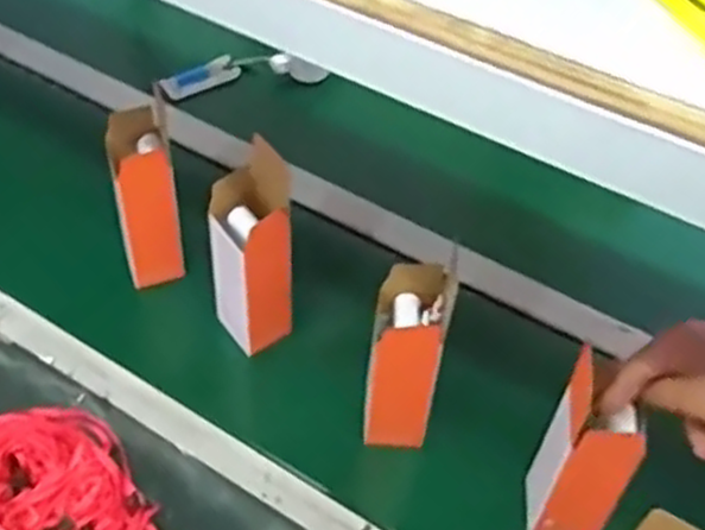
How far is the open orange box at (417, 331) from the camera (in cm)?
80.9
